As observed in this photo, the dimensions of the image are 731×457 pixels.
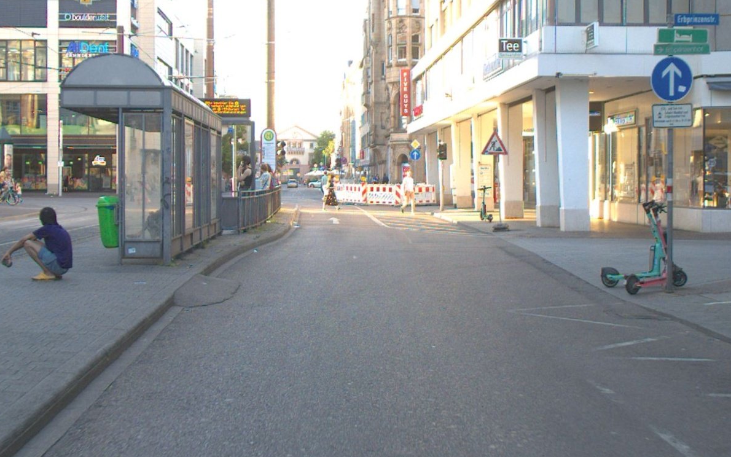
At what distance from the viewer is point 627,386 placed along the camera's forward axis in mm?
7652

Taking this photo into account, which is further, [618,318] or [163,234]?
[163,234]

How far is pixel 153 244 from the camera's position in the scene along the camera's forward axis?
1487cm

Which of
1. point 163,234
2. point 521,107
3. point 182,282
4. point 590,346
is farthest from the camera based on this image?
point 521,107

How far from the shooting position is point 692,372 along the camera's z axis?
827cm

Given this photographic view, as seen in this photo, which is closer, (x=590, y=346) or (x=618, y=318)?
(x=590, y=346)

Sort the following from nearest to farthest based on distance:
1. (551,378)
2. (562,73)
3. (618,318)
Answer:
(551,378) < (618,318) < (562,73)

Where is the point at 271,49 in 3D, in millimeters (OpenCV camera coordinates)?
(-4434, -8014, 46248)

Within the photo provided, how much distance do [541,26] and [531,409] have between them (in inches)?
887

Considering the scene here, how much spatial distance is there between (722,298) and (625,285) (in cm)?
214

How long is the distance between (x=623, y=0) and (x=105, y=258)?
18002 mm

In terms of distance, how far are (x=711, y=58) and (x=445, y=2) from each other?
29.6 meters

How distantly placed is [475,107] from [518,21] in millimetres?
9357

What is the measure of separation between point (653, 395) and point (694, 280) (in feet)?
27.9

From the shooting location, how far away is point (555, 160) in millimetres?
31834

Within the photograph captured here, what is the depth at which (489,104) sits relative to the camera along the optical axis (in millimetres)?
38782

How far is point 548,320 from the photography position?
11.1 meters

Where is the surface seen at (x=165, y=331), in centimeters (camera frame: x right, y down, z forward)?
(-198, 97, 982)

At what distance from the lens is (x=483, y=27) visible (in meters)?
38.5

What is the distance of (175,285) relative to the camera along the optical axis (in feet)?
40.8

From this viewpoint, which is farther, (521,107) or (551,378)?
(521,107)

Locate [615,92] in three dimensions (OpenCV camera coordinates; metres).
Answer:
(8.43, -4.39, 33.45)

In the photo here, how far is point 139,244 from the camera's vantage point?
1486cm
